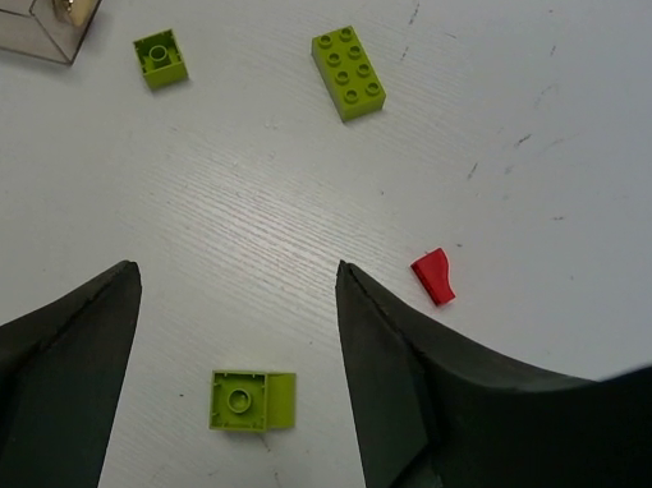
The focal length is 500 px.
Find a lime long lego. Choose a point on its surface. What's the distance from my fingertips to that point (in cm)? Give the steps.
Where the fingertips would meet: at (237, 274), depth ~ 14.9 cm
Lime long lego: at (348, 72), depth ~ 35.6 cm
Ahead = object depth - fingertip depth = 35.6 - 14.9 = 20.7 cm
Right of the fingertips ~ 7.0 cm
Down from the fingertips ~ -12.1 cm
Total distance = sqrt(ahead**2 + right**2 + down**2) = sqrt(20.7**2 + 7.0**2 + (-12.1)**2) = 25.0 cm
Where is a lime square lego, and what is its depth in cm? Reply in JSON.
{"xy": [253, 400], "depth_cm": 28.4}
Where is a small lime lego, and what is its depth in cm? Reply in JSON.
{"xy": [161, 58], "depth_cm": 36.9}
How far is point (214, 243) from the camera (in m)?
0.348
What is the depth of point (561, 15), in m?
0.378
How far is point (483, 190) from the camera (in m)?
0.345
